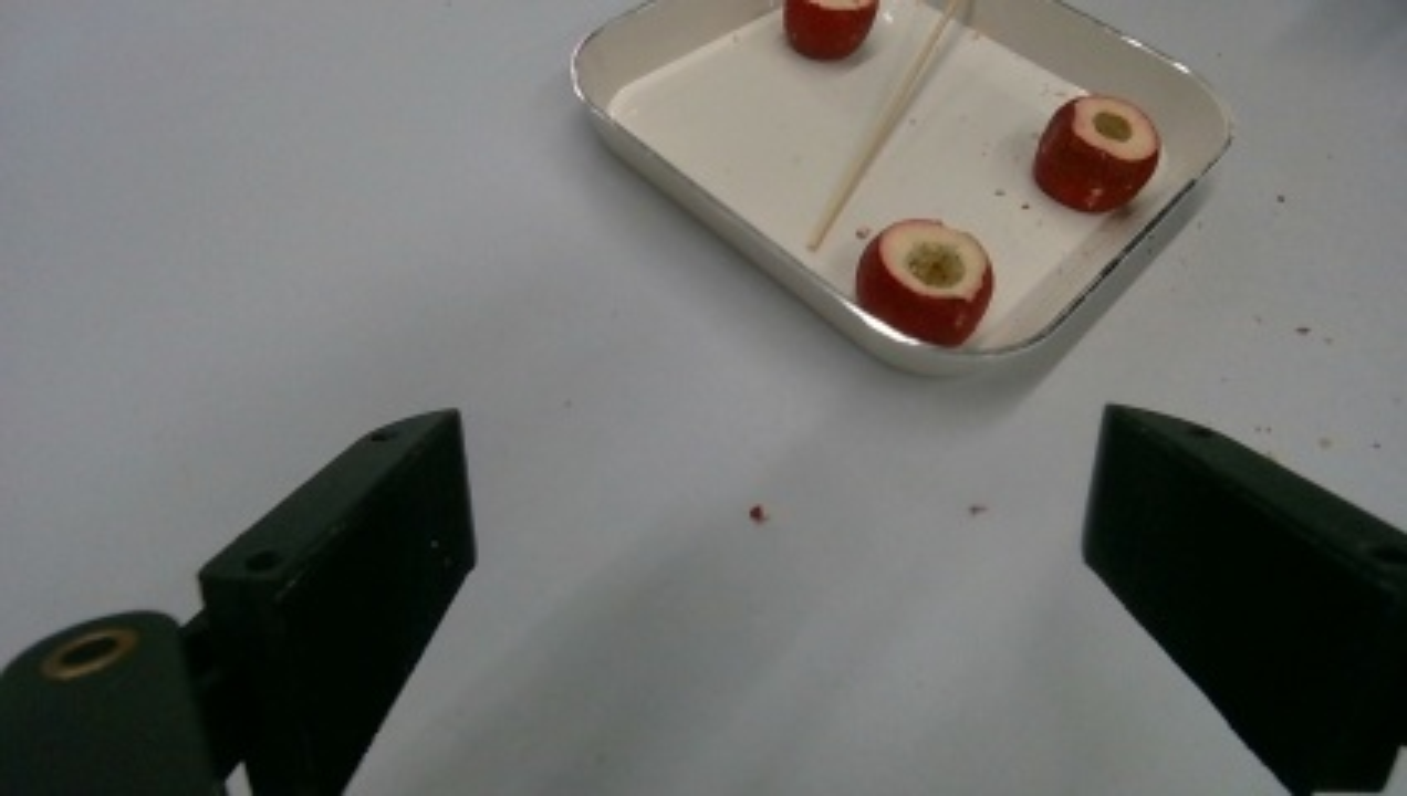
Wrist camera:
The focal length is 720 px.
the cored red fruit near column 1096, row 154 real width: 1.2 inches
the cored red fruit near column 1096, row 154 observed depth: 7.4 inches
